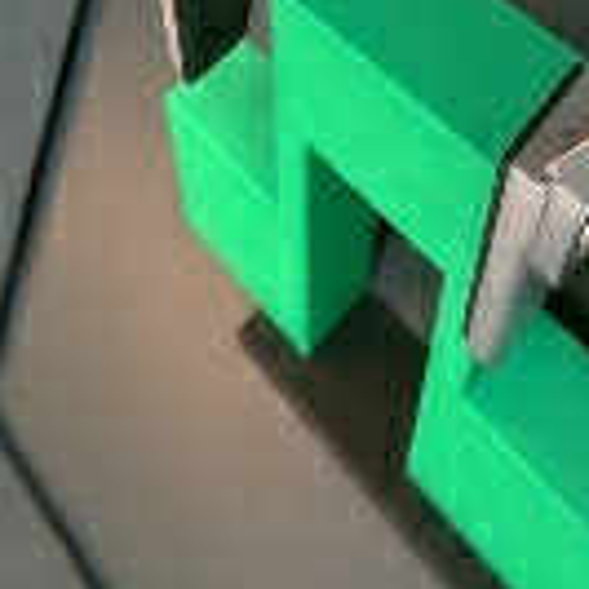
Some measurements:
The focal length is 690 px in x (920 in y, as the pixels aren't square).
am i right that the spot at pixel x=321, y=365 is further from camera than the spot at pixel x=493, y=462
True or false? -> True.
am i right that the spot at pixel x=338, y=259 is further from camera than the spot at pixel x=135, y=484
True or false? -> False.
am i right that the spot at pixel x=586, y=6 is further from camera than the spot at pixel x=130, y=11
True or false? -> False.
